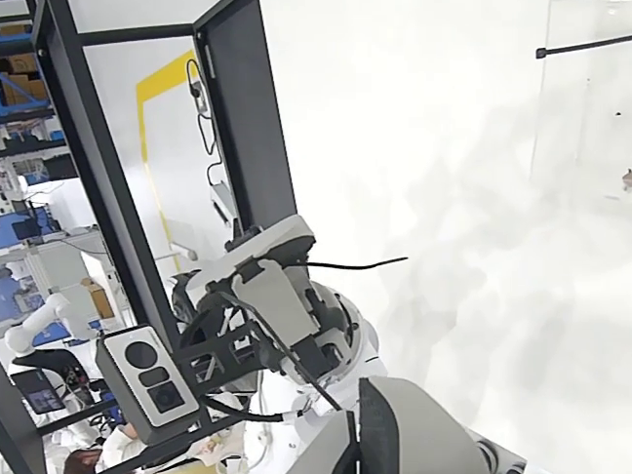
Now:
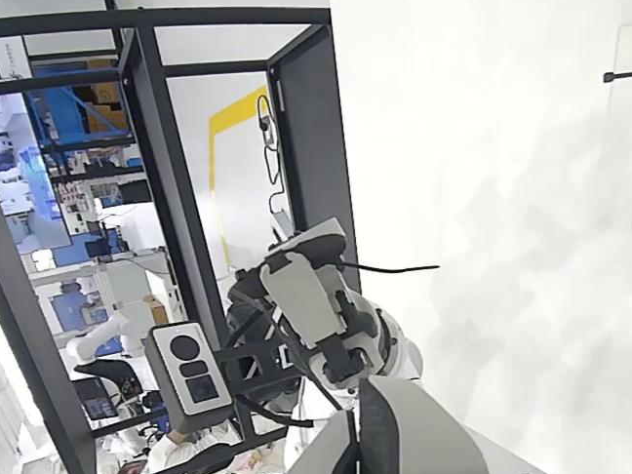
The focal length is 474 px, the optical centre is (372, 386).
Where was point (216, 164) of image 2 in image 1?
[147, 134]
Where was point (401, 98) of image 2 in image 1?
[336, 70]
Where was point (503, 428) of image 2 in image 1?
[459, 401]
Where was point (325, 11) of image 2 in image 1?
out of view
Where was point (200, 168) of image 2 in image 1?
[129, 139]
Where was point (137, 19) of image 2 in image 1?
out of view
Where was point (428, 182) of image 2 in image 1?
[370, 158]
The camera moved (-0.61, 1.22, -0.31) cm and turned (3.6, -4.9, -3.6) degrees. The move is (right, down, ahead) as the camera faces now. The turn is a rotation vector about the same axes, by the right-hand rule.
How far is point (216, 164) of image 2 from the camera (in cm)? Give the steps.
Same point in image 1: (147, 134)
Lens distortion: too large to triangulate
Depth ≈ 305.4 cm
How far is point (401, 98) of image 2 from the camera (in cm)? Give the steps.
Same point in image 1: (336, 70)
Lens distortion: too large to triangulate
Depth ≈ 45.1 cm
